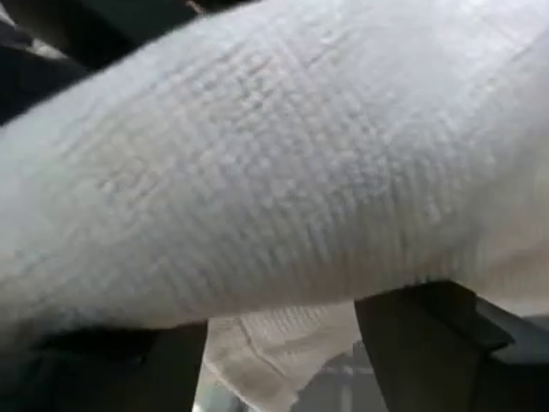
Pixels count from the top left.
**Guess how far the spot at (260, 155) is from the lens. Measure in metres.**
0.063

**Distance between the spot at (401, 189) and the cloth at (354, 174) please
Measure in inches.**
0.3

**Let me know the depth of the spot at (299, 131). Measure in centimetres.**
6.4

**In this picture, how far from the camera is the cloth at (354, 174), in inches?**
2.6

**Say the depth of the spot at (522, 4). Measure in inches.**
3.1

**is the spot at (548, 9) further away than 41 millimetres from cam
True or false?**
True

